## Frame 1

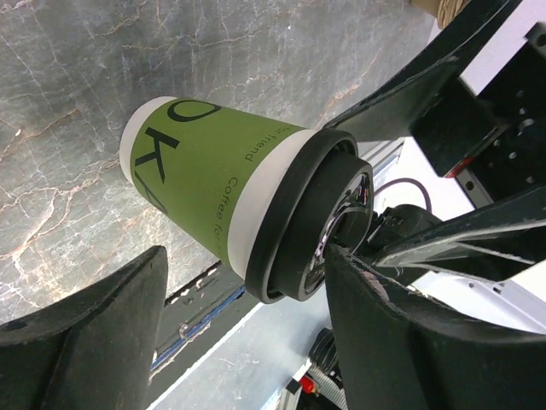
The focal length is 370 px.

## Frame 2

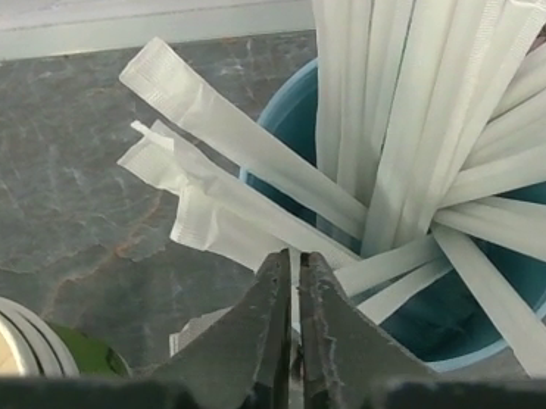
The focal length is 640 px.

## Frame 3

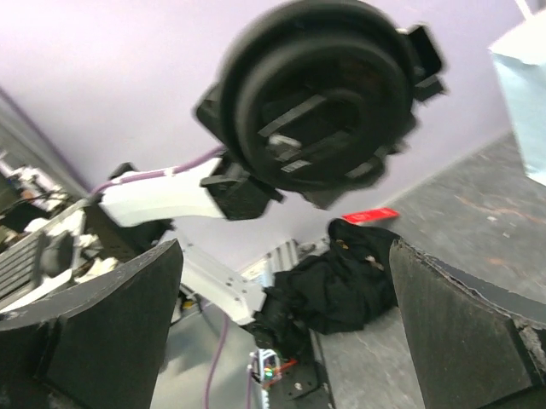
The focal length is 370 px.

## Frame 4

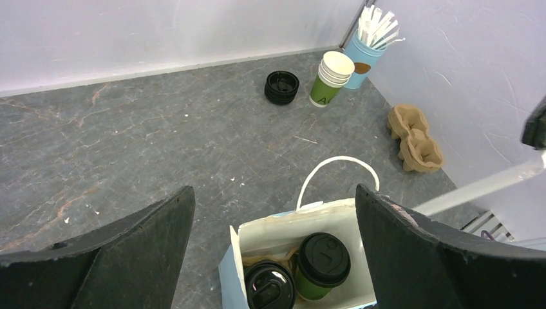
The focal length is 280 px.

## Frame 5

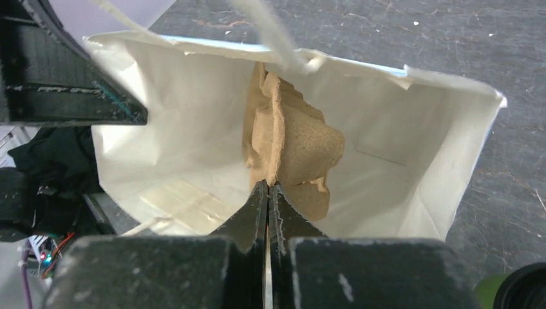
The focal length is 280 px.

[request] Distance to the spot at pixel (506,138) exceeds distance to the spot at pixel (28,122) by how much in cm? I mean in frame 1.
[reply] Roughly 6.6 cm
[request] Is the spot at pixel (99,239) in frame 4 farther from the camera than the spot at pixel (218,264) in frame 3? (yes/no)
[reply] No
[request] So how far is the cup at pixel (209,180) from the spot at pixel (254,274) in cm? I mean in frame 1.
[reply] Roughly 4.4 cm
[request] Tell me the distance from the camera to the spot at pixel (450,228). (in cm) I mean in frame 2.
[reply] Roughly 23.6 cm
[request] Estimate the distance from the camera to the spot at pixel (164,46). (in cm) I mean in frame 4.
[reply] Roughly 69.9 cm
